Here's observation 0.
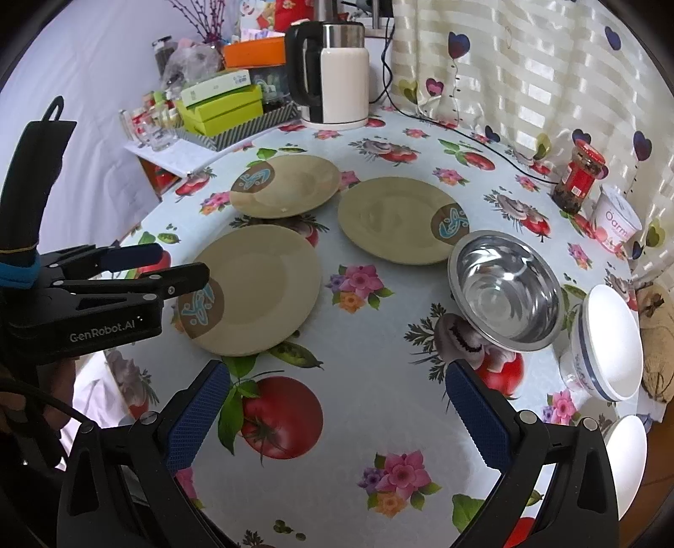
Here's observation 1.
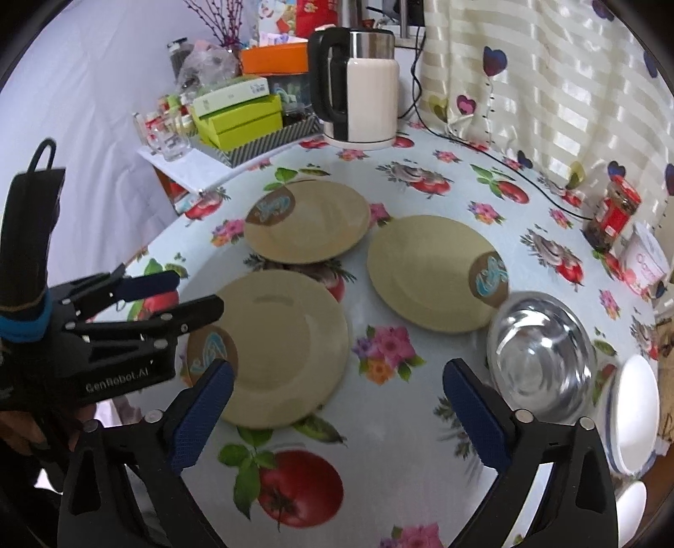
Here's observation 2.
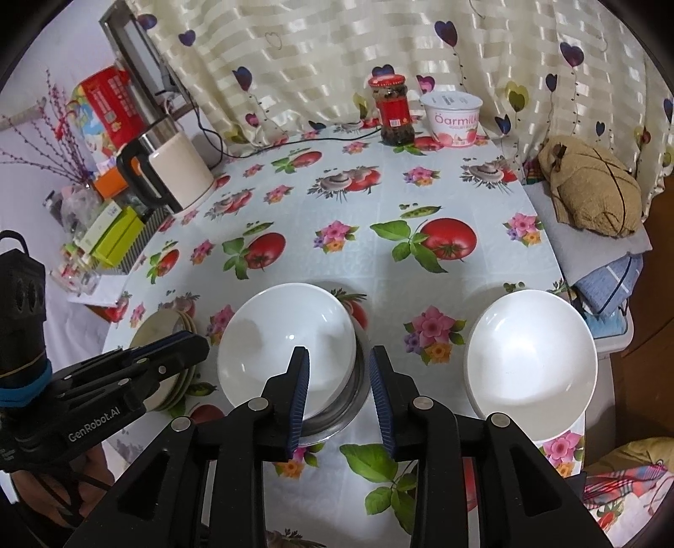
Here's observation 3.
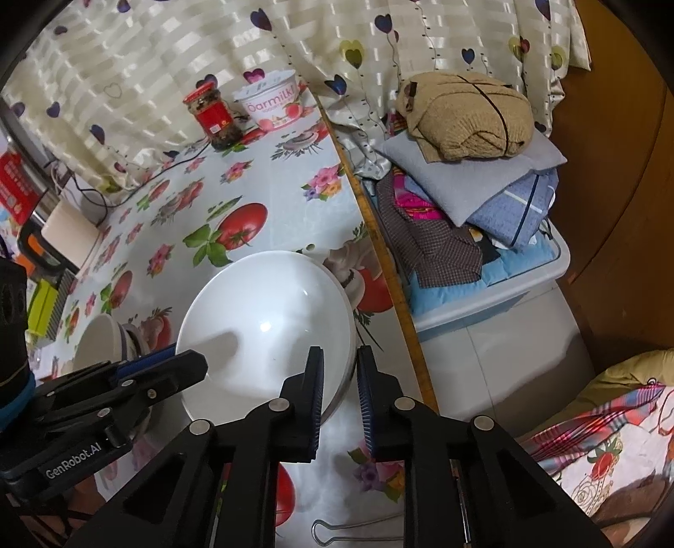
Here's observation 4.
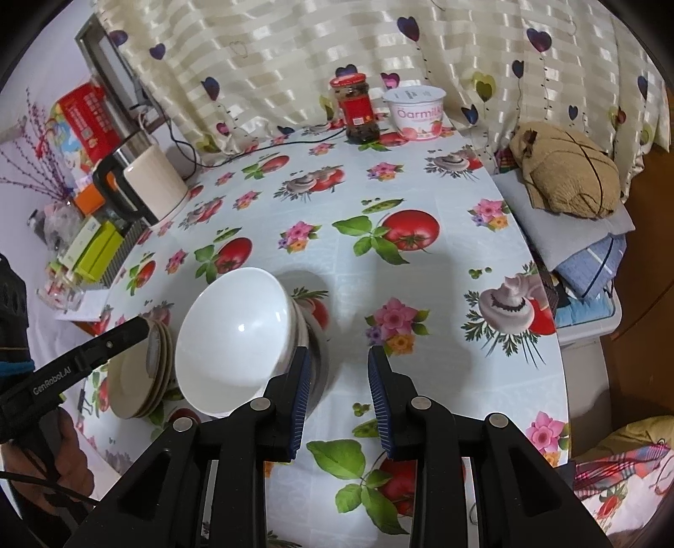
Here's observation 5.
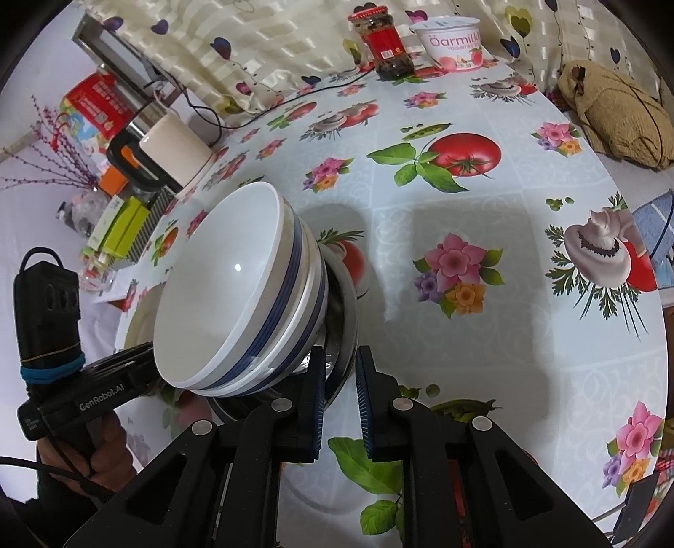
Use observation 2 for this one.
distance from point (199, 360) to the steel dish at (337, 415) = 101 mm
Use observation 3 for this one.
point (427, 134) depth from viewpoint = 404 mm
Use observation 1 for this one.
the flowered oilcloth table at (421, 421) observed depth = 175 mm
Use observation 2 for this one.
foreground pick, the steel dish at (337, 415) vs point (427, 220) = the steel dish at (337, 415)
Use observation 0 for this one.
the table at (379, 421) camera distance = 175 mm
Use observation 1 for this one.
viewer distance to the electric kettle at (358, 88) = 332 mm
